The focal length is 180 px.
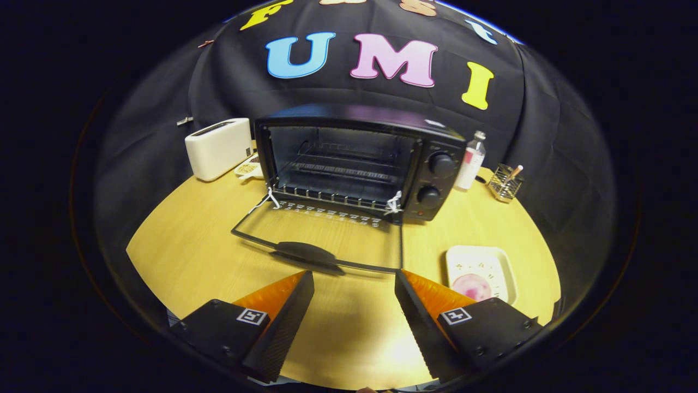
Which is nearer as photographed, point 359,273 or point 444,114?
point 359,273

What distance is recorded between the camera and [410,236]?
1.036ft

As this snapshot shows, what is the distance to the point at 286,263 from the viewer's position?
0.808 feet

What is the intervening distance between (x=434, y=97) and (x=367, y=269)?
798 mm

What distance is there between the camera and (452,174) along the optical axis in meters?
0.238

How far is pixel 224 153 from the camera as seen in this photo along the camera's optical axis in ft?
1.304

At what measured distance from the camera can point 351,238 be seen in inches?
11.89

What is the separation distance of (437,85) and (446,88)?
0.165 feet

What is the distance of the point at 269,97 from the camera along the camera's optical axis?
59.5 centimetres

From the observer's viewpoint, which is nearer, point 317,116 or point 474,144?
point 317,116

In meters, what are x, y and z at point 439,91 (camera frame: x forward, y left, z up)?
(0.563, -0.372, 0.557)

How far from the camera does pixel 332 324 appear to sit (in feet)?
0.583

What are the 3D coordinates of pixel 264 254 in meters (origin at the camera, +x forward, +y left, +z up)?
(0.254, 0.146, -0.094)

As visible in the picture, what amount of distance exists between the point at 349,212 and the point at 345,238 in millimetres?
70

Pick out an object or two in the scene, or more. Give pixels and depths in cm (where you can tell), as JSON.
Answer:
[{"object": "toaster oven", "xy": [360, 161]}, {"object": "tray", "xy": [503, 262]}, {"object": "food", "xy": [472, 285], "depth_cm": 21.6}]

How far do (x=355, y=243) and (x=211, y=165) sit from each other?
45.3 cm

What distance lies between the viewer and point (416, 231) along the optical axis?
0.327 meters

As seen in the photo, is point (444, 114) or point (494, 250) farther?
point (444, 114)
